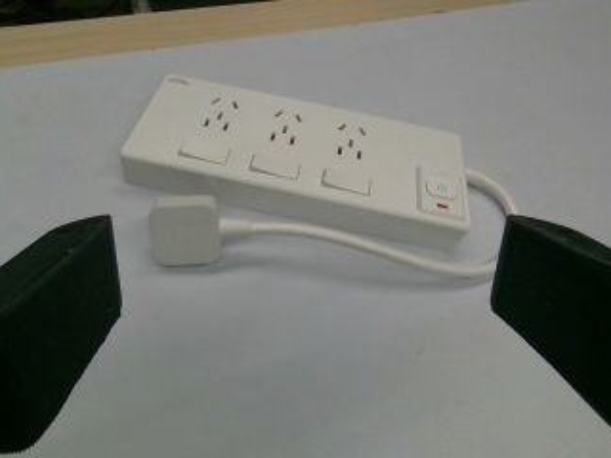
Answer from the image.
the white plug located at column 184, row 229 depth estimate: 21.7 cm
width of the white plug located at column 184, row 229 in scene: 3.6 cm
